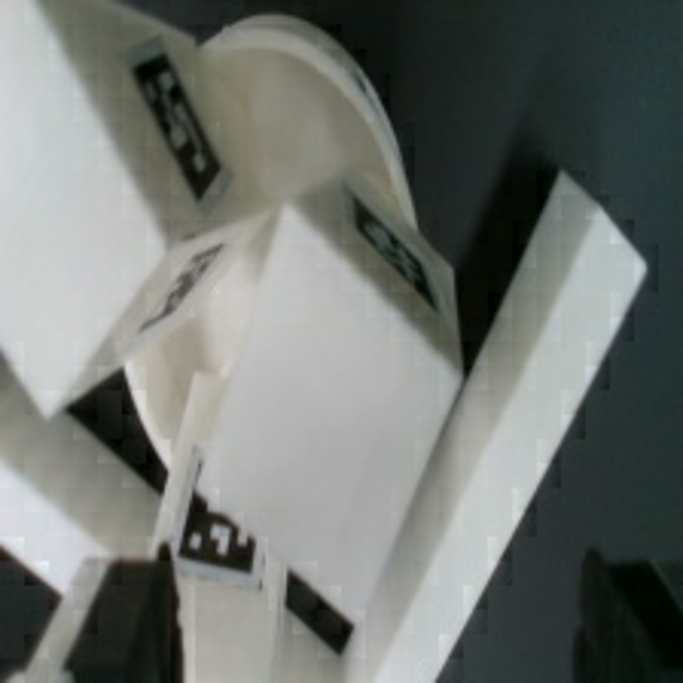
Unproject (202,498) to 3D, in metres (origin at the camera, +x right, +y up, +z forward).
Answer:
(-0.041, -0.026, 0.137)

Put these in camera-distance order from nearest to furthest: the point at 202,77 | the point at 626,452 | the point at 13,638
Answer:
the point at 202,77 → the point at 626,452 → the point at 13,638

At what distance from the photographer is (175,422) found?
170 mm

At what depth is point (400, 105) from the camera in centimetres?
17.3

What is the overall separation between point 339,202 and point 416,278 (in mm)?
20

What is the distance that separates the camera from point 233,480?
8.5 centimetres

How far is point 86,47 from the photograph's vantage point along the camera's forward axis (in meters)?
0.09

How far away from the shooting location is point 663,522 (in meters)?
0.21

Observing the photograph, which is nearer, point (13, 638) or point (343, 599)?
point (343, 599)

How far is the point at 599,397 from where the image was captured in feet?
0.65

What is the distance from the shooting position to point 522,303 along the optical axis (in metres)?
0.17

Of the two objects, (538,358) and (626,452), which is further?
(626,452)

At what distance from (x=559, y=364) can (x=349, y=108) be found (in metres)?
0.08

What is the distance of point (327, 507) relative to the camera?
0.09 m

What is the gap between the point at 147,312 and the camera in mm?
106

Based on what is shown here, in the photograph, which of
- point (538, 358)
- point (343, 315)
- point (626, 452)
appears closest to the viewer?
point (343, 315)

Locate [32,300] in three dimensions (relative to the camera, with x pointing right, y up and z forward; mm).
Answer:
(-58, 4, 89)

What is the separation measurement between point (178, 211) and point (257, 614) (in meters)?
0.06

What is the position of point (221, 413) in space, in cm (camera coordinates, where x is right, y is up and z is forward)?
(-2.2, -0.8, 8.3)

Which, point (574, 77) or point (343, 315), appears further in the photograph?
point (574, 77)

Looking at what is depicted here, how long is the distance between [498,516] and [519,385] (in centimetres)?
2.9

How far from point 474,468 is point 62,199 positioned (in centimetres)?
13.3

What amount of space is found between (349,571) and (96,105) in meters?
0.06
